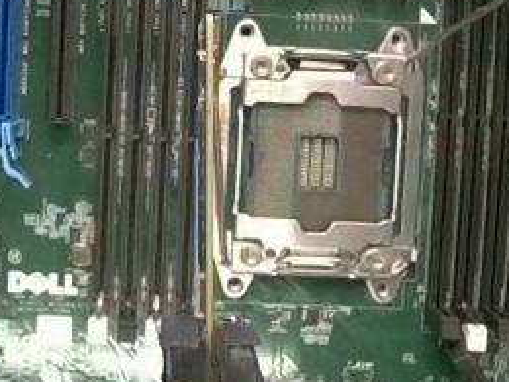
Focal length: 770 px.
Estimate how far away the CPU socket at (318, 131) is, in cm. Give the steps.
True span ≈ 8.3 cm
Edges: (313, 276), (322, 49)
Span in the image = √((322 - 313)² + (276 - 49)²) = 227 px
Distance from the camera = focal length × true span / span in the image = 770 × 8.3 / 227 = 28.2 cm
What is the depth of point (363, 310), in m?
0.290
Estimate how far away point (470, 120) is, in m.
0.283
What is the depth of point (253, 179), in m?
0.284
